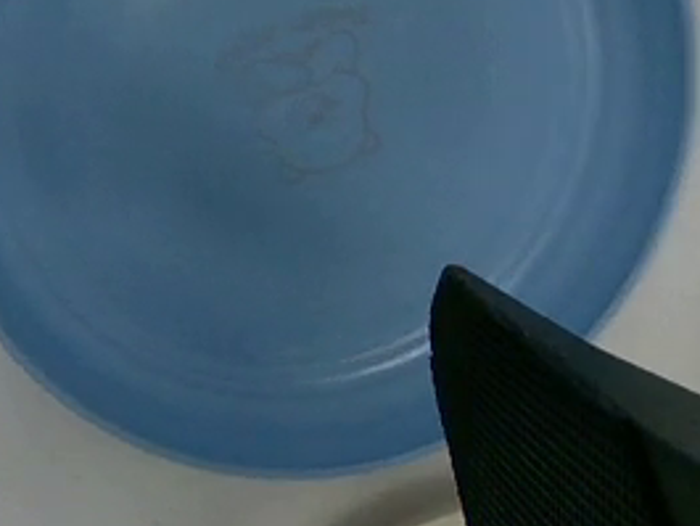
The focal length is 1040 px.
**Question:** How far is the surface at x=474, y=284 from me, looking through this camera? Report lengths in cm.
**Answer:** 13.7 centimetres

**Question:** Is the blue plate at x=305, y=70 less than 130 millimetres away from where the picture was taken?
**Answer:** no

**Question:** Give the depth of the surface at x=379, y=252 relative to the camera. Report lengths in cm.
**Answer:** 29.6 centimetres

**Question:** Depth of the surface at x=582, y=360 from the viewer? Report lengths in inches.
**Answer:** 4.4 inches

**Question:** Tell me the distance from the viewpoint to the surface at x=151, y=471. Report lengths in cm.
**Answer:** 30.4 centimetres

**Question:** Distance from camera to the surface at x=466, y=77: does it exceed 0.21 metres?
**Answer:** yes

